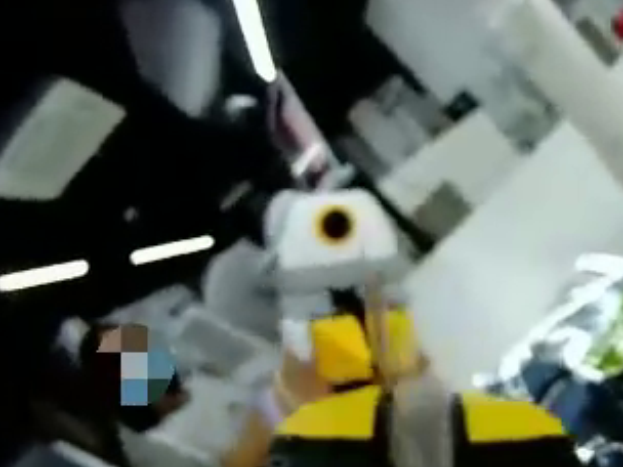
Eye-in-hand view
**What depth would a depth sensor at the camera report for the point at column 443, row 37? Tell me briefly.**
About 13.1 ft from the camera.

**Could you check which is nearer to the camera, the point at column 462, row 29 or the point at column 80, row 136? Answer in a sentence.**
That would be the point at column 80, row 136.

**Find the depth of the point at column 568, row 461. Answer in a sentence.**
Its depth is about 0.2 ft.

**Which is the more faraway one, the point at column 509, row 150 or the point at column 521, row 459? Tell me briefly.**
Looks like the point at column 509, row 150.

